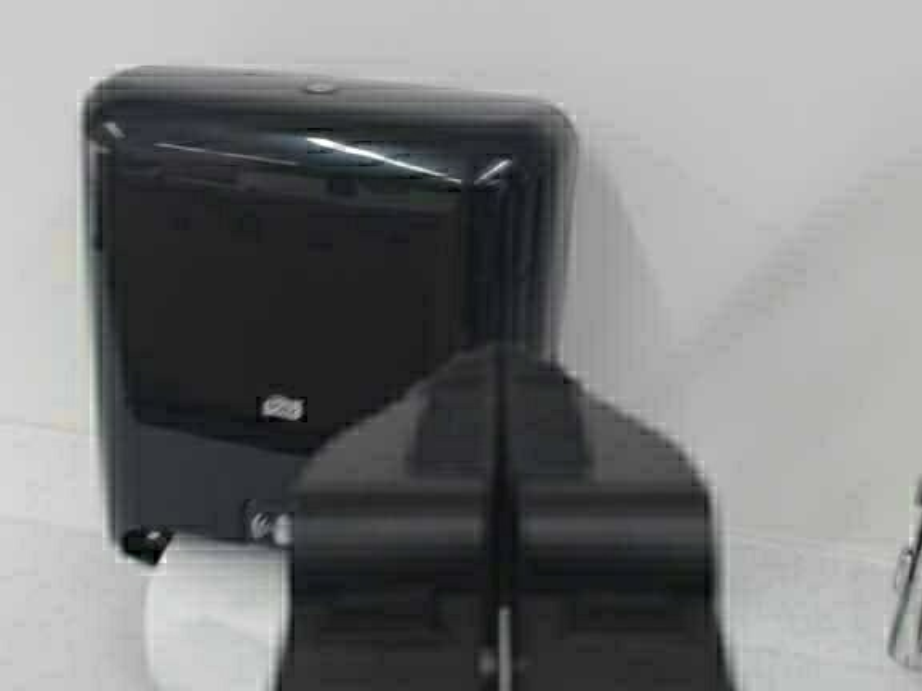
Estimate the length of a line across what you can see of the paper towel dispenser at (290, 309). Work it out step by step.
Real size ≈ 29.7 cm
Edge pixels: (93, 312), (559, 305)
Size in pixels = √((559 − 93)² + (312 − 305)²) = 466 px
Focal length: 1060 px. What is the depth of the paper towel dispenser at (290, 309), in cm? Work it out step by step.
Depth = focal length × real size ÷ size in pixels = 1060 × 29.7 ÷ 466 = 67.6 cm
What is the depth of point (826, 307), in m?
0.765
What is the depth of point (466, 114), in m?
0.632
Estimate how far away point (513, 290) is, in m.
0.633
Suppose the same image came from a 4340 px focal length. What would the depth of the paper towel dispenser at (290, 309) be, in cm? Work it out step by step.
Depth = focal length × real size ÷ size in pixels = 4340 × 29.7 ÷ 466 = 276.6 cm
